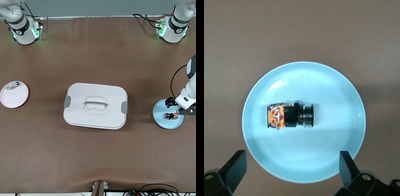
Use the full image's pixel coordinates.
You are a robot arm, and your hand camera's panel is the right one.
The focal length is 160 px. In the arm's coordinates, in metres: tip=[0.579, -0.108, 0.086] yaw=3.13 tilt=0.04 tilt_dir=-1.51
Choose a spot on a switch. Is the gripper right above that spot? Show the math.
Switch: at (289, 115)
Where the gripper would land: (296, 135)
Gap right in the image ~ -0.008 m
Gap up in the image ~ 0.036 m
Image right, in the arm's axes = (cos(yaw), sin(yaw)) = (cos(3.13), sin(3.13)) = (-1.000, 0.012)
Image up, in the arm's axes = (-sin(yaw), cos(yaw)) = (-0.012, -1.000)
Move = gap right * image right + gap up * image up = -0.008 * (-1.000, 0.012) + 0.036 * (-0.012, -1.000) = (0.008, -0.036) m
New position = tip + move = (0.579, -0.108) + (0.008, -0.036) = (0.587, -0.144) m
Distance to move = sqrt(0.008**2 + (-0.036)**2) = 0.037 m
Lined up (within 0.02 m)? 0.037 >= 0.02, so no
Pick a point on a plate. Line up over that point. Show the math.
Plate: at (334, 93)
Where the gripper would land: (296, 135)
Gap right in the image ~ 0.059 m
Gap up in the image ~ 0.066 m
Image right, in the arm's axes = (cos(yaw), sin(yaw)) = (cos(3.13), sin(3.13)) = (-1.000, 0.012)
Image up, in the arm's axes = (-sin(yaw), cos(yaw)) = (-0.012, -1.000)
Move = gap right * image right + gap up * image up = 0.059 * (-1.000, 0.012) + 0.066 * (-0.012, -1.000) = (-0.060, -0.065) m
New position = tip + move = (0.579, -0.108) + (-0.060, -0.065) = (0.519, -0.173) m
Distance to move = sqrt((-0.060)**2 + (-0.065)**2) = 0.088 m
Lined up before the move (within 0.02 m)? 0.088 >= 0.02, so no
